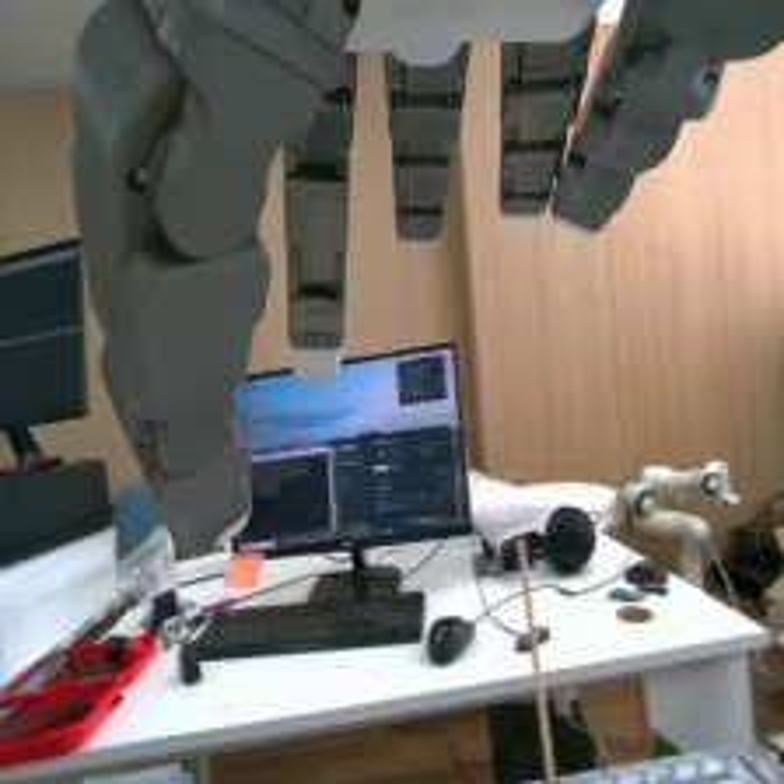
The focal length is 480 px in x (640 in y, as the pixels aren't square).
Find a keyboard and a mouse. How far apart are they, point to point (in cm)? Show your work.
Keyboard: pixel (397, 617), depth ≈ 88.7 cm
Mouse: pixel (449, 638), depth ≈ 76.1 cm
Gap in the image plane ≈ 8.6 cm
Depth gap = 88.7 - 76.1 = 12.6 cm
Total distance = √(gap in the image plane² + depth gap²) = √(8.6² + 12.6²) = 15.3 cm
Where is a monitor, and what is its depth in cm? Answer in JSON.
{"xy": [43, 306], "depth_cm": 113.4}
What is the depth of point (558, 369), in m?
2.627
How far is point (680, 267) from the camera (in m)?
2.734
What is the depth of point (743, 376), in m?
2.769
